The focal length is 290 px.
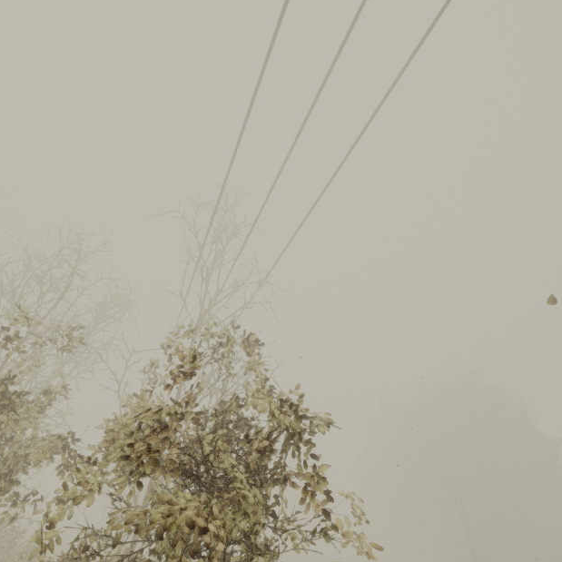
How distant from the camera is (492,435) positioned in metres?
22.0

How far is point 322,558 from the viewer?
2943cm

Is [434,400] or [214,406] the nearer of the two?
[214,406]

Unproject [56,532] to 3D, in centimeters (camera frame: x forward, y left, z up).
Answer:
(287, 222, -250)

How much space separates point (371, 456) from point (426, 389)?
13.2 meters

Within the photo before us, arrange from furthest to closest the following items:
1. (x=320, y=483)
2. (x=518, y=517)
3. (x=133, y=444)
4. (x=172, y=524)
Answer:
(x=518, y=517) > (x=320, y=483) > (x=133, y=444) > (x=172, y=524)

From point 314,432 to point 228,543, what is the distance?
4.26ft

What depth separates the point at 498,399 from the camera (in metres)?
25.0

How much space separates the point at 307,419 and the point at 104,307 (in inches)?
541

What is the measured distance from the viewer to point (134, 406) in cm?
376

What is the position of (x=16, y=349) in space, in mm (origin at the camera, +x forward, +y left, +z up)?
(4313, 3930, -1031)

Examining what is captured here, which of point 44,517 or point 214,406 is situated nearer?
point 44,517

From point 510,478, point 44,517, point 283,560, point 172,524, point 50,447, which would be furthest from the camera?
point 283,560

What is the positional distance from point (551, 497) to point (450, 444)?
333 inches

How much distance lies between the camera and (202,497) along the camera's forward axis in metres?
2.56

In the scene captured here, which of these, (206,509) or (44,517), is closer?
(206,509)

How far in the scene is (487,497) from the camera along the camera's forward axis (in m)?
22.0

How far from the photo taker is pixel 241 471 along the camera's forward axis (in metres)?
2.50

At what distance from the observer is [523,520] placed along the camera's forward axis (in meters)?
21.5

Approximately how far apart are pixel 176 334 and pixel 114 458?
4.87 ft

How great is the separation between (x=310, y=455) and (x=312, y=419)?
40 cm

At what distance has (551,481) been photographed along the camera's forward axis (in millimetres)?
22329
